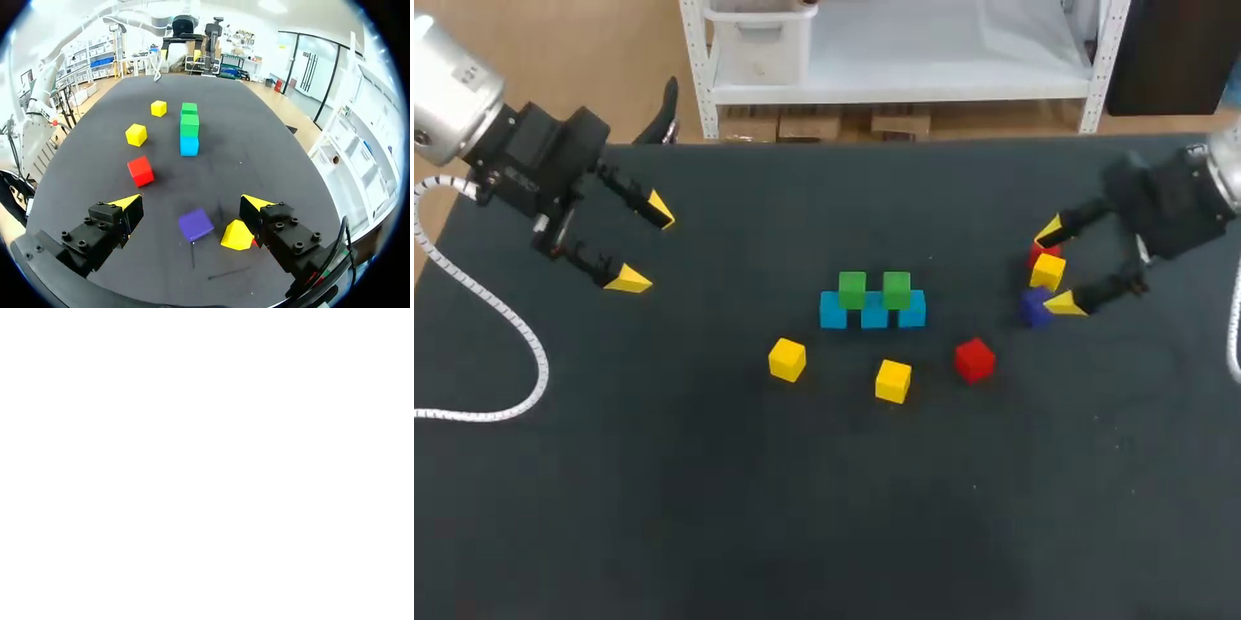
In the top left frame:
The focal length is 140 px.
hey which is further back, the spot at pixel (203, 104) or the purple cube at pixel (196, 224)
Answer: the spot at pixel (203, 104)
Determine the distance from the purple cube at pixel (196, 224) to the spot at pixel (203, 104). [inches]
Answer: approximately 13.9 inches
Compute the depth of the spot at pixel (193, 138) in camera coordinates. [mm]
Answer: approximately 233 millimeters
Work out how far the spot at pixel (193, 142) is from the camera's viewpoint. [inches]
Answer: approximately 9.0 inches
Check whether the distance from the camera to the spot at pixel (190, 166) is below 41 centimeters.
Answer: yes
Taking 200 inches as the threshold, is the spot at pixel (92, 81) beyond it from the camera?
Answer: no
